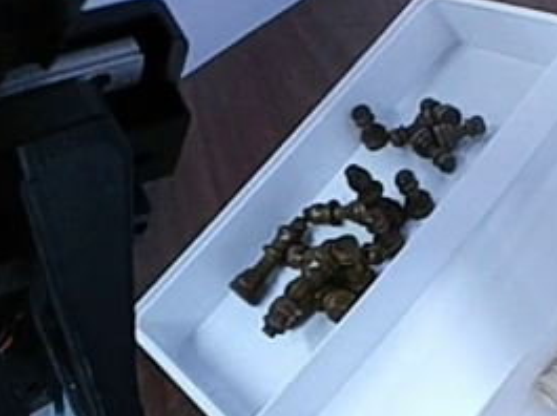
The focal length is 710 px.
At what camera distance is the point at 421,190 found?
14.45 inches

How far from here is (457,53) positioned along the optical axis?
0.426 m

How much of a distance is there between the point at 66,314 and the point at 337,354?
21.5 cm

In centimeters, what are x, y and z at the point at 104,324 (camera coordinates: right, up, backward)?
(-3.0, -2.0, -11.9)

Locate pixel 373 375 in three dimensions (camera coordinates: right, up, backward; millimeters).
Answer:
(44, -76, -321)

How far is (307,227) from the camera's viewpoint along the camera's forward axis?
1.297 feet

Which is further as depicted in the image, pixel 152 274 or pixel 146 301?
pixel 152 274

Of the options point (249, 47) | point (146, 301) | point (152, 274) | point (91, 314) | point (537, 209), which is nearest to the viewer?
point (91, 314)

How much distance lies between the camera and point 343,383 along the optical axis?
1.064 feet

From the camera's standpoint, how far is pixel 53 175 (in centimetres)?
11.9

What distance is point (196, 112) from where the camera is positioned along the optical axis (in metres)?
0.544

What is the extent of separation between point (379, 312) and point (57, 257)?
0.224m

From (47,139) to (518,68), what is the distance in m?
0.333

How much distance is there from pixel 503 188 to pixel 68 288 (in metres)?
0.274

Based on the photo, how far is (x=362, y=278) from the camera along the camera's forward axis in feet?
1.129

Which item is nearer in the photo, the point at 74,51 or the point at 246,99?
the point at 74,51

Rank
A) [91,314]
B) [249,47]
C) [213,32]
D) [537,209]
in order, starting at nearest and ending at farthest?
[91,314] < [537,209] < [249,47] < [213,32]

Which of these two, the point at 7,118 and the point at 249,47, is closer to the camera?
the point at 7,118

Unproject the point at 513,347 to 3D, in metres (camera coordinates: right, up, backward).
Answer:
(0.102, -0.058, -0.294)

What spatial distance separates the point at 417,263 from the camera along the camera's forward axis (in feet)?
1.068

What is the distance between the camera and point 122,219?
0.123 meters

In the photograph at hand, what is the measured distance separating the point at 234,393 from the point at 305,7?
1.092 feet

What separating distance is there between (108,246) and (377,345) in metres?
0.228
